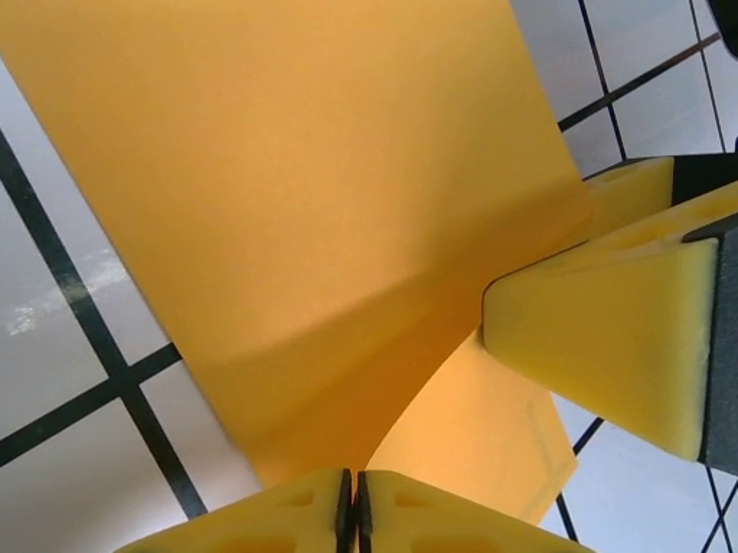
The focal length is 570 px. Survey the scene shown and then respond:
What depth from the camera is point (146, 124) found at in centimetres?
10.6

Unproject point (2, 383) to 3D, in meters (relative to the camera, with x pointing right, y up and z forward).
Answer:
(-0.060, -0.018, 0.090)

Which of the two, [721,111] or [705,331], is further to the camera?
[721,111]

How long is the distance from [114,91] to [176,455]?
69 mm

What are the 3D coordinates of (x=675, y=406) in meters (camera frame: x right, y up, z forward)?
(0.047, -0.020, 0.088)

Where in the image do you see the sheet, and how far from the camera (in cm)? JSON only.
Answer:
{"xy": [278, 154], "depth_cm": 12.4}

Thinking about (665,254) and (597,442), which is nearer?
(665,254)

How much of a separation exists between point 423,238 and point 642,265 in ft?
0.23

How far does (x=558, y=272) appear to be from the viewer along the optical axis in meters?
0.10

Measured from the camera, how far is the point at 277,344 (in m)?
0.12

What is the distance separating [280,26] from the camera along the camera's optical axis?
12.5cm

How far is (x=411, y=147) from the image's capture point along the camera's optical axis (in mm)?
151

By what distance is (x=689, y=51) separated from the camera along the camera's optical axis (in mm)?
271

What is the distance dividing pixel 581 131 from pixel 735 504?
0.21 meters

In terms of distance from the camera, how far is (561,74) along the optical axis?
20.1 cm

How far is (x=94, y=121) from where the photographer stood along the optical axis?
0.10 meters

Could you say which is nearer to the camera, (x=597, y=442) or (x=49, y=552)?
(x=49, y=552)

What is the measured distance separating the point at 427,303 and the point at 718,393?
0.243ft
